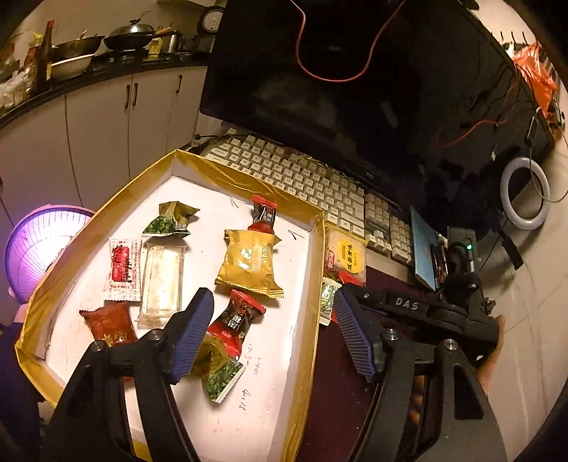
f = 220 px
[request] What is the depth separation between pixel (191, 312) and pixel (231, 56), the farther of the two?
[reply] about 18.7 cm
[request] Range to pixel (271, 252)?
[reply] about 22.8 cm
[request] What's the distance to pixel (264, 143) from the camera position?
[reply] about 37.1 cm
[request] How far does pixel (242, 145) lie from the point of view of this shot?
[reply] about 34.9 cm
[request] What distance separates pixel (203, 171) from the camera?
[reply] about 28.5 cm
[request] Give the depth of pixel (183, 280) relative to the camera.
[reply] about 19.8 cm
